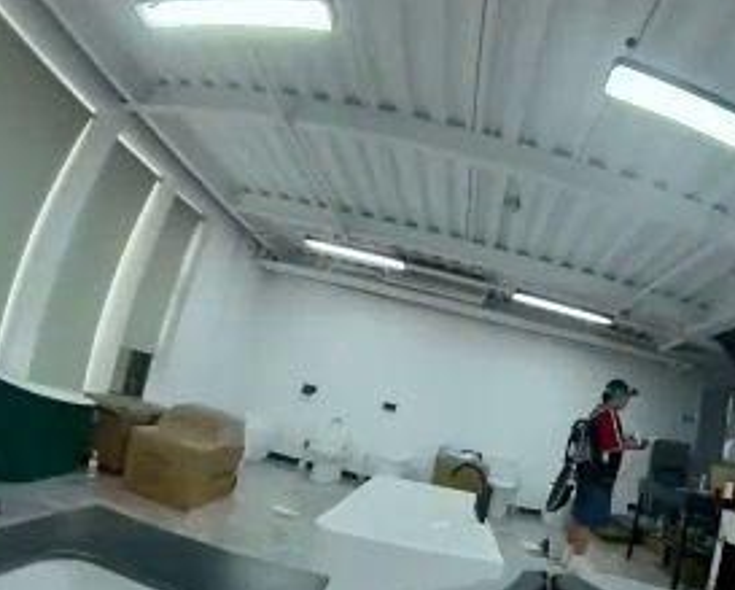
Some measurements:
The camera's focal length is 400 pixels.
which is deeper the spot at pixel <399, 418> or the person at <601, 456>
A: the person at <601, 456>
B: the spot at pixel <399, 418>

B

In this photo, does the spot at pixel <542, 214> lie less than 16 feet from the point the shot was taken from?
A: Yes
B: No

A

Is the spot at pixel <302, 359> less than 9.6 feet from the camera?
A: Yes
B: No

B

